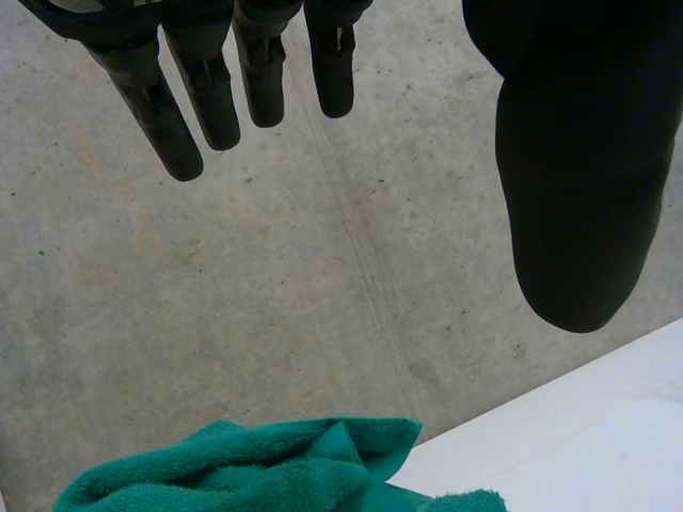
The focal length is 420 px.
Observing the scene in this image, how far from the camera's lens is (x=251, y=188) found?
26.10 inches

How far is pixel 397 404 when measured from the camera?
67.0 centimetres

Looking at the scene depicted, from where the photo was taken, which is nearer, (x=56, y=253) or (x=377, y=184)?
(x=56, y=253)

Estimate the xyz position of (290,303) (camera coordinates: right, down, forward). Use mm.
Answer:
(-81, 68, 654)

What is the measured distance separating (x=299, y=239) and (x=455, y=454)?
39.2 cm

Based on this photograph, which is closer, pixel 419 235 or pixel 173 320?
pixel 173 320

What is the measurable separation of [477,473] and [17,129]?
2.594ft

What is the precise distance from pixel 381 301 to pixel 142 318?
36.4 centimetres

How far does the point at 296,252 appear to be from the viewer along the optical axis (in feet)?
2.184

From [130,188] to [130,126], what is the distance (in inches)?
3.83

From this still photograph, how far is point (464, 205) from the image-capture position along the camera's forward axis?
73.8 centimetres

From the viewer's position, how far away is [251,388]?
626 millimetres

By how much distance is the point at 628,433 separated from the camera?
0.486 meters

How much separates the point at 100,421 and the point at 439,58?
0.809 m

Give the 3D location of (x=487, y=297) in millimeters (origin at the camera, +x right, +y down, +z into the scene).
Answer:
(251, 65, 726)

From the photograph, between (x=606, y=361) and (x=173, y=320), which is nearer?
(x=173, y=320)

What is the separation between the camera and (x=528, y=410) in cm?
64.3

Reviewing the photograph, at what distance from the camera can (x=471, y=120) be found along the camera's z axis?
2.499 ft

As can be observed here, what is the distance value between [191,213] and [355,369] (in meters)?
0.352

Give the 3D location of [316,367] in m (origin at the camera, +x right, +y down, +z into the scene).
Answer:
(-0.041, 0.167, 0.650)

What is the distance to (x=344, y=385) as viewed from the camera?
2.152 ft
